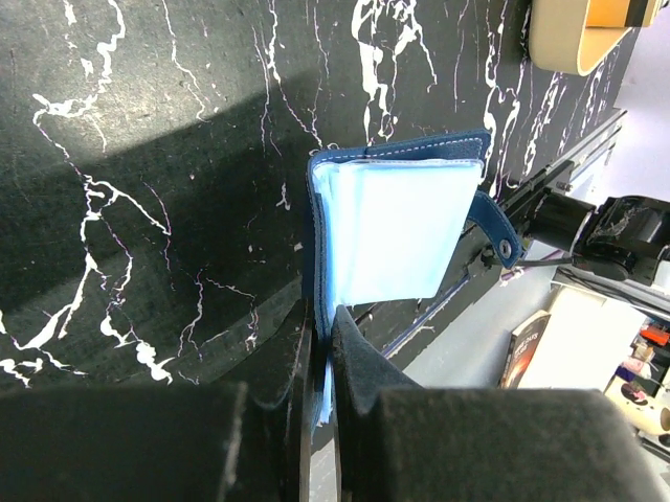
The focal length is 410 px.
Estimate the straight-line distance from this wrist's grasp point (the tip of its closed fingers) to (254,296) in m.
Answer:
0.089

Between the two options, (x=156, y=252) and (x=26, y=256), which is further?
(x=156, y=252)

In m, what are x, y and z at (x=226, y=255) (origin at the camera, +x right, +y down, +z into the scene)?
(-0.050, 0.001, 0.203)

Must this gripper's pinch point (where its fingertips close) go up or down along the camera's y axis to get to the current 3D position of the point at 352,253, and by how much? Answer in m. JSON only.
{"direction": "up", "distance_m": 0.019}

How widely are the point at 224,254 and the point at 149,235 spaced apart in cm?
4.1

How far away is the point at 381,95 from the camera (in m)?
0.233

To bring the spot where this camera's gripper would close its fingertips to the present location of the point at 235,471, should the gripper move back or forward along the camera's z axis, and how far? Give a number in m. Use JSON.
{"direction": "back", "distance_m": 0.113}

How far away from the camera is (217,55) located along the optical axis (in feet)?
0.519

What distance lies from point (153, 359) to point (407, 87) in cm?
20.7

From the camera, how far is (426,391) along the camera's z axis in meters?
0.034

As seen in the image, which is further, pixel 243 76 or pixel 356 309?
pixel 356 309

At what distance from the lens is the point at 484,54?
291 mm

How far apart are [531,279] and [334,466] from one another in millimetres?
456

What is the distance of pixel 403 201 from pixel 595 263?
36.9cm

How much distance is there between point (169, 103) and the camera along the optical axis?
0.502ft

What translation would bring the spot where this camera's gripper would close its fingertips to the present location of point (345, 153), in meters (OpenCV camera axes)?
(0.009, -0.058, 0.010)

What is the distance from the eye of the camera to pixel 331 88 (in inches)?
8.08

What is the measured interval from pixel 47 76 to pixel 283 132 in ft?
0.317

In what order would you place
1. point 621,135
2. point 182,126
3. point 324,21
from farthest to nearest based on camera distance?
point 621,135 > point 324,21 > point 182,126

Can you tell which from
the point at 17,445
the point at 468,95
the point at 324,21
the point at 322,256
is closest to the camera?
the point at 17,445

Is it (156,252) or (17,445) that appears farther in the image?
(156,252)

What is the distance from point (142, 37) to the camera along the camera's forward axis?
138 mm

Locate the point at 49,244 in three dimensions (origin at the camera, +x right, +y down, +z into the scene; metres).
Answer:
(-0.099, -0.003, 0.144)

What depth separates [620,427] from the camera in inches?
1.29

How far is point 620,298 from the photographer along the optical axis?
71.1 cm

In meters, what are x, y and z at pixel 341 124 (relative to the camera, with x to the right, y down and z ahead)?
(0.008, -0.069, 0.221)
